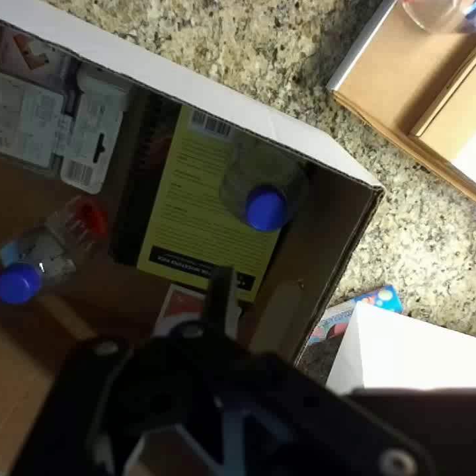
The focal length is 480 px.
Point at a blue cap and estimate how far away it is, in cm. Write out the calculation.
Position in the image: (267, 208)
Edge pixels: (266, 184), (266, 231)
Apparent size = 231 − 184 = 47 px
Physical size ≈ 3.3 cm
Distance = focal length × physical size ÷ apparent size = 480 × 3.3 ÷ 47 = 33.7 cm
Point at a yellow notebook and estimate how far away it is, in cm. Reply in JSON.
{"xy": [184, 212], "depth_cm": 52.4}
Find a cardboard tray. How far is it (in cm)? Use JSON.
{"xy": [436, 155], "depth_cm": 53.9}
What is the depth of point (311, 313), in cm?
33.9
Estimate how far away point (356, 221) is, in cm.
31.3
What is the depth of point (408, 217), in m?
0.585
